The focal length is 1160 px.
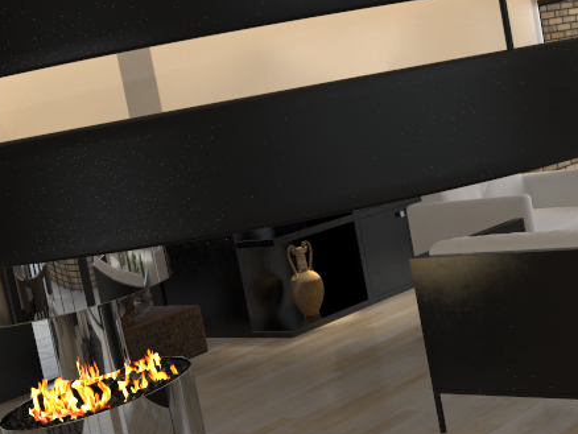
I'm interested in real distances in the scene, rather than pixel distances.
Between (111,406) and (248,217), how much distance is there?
3.66 metres

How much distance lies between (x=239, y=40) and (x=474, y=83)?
5.3 inches

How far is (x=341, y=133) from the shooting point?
0.58 metres

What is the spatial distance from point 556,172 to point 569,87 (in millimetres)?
6553

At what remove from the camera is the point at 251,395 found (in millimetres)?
6087

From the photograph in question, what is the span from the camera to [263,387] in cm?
620

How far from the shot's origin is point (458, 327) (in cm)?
463

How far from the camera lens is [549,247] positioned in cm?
432

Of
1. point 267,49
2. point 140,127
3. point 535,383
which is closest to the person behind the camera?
point 140,127

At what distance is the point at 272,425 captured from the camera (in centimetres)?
544

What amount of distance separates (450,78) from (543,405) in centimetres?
451

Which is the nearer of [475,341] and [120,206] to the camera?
[120,206]

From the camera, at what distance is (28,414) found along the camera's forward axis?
4151mm

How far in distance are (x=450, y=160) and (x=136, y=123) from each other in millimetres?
158

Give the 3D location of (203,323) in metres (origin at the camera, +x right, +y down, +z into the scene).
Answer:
(-0.57, 0.72, 7.87)

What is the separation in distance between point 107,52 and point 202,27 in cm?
5

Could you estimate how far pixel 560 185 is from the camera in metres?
7.00

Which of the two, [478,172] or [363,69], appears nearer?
[478,172]

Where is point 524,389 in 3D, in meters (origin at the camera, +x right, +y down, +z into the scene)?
(0.91, 0.67, 4.47)

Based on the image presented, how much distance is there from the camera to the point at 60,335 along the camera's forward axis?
170 inches

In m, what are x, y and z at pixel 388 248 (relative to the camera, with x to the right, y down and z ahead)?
(0.69, 0.22, 8.04)

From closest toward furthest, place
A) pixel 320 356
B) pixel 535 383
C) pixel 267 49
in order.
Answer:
pixel 267 49
pixel 535 383
pixel 320 356
